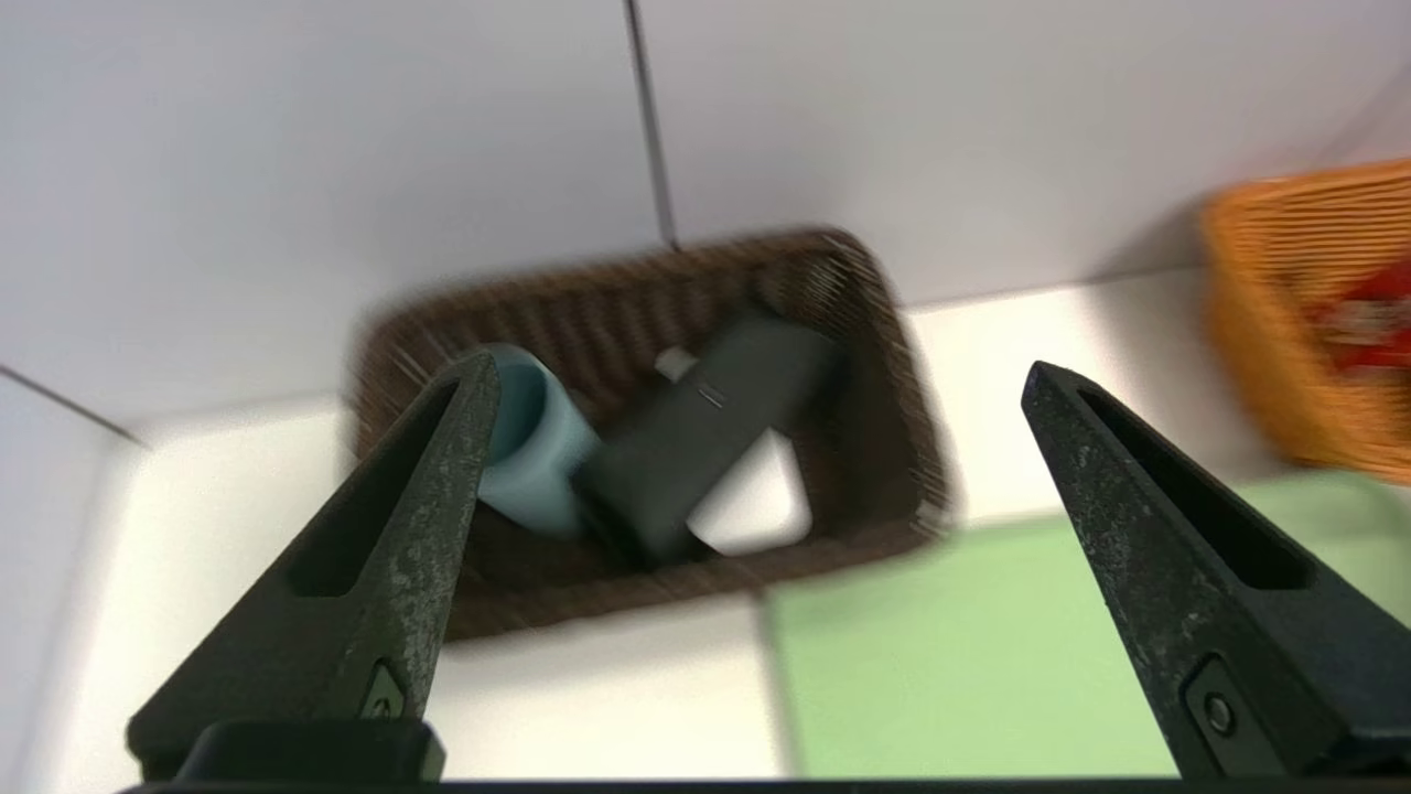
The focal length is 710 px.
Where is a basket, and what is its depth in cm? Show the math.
Location: (1305, 233)
Opposite edges: (1307, 175), (1307, 462)
Size in the image = 462 - 175 = 287 px
Actual size ≈ 17.6 cm
Distance = focal length * actual size / size in the image = 710 * 17.6 / 287 = 43.5 cm
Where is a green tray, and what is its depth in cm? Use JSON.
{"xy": [957, 676], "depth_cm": 39.7}
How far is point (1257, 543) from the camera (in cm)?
8.1
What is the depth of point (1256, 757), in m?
0.07
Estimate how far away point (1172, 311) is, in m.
0.50
